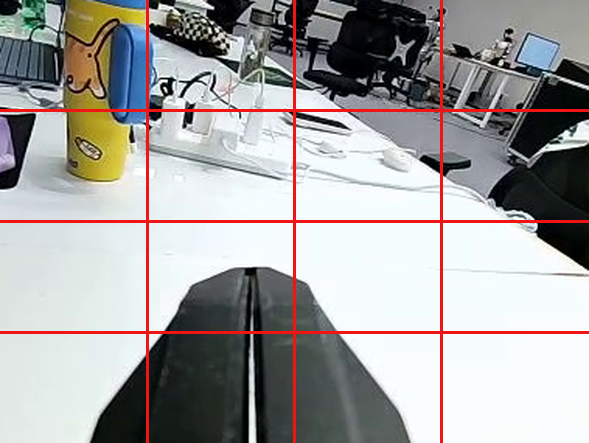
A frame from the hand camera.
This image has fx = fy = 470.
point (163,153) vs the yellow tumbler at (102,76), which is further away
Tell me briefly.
Point (163,153) is more distant.
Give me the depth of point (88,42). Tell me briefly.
It's 49 centimetres away.
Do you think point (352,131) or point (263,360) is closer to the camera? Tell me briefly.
Should be point (263,360).
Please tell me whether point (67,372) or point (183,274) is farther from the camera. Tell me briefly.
The farther one is point (183,274).
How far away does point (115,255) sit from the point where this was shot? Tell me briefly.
About 43 centimetres.
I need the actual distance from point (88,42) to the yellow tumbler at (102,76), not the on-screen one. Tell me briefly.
Close to 4 centimetres.
